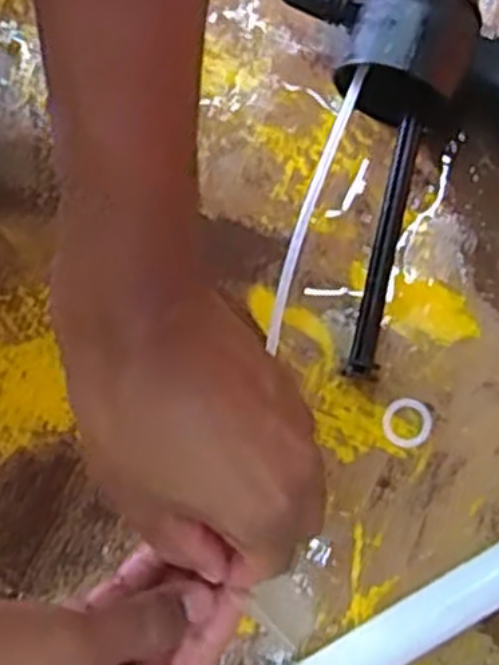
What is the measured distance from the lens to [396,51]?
1.479 ft

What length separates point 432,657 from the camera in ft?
1.536

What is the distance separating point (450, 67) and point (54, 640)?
12.85 inches

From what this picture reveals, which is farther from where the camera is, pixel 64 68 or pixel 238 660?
pixel 238 660

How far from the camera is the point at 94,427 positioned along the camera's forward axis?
297mm

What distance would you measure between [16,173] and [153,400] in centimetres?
28.3

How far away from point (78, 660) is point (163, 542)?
0.157 feet

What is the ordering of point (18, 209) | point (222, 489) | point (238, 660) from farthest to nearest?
point (18, 209), point (238, 660), point (222, 489)

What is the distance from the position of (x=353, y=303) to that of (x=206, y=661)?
0.705 ft

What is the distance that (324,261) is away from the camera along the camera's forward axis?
505 mm

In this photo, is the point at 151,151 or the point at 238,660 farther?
the point at 238,660

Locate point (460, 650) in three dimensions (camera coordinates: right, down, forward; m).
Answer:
(0.112, 0.169, 0.466)

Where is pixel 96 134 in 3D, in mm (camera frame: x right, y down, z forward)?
(-40, -53, 244)

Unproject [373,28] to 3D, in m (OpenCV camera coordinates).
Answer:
(0.065, -0.157, 0.459)

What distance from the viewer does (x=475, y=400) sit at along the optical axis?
485 mm

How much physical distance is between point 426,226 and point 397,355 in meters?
0.076

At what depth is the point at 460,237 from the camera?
500mm

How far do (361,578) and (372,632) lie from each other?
0.092 ft

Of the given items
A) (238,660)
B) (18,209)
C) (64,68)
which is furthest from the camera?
(18,209)

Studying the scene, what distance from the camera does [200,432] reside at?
0.290 meters

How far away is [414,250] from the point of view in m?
0.502

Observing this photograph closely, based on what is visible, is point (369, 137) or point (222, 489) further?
point (369, 137)

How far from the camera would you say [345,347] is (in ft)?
1.616
